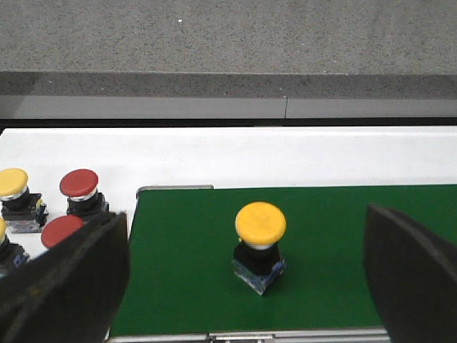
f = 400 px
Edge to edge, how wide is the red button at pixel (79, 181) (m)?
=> 0.04 m
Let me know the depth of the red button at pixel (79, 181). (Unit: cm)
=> 42 cm
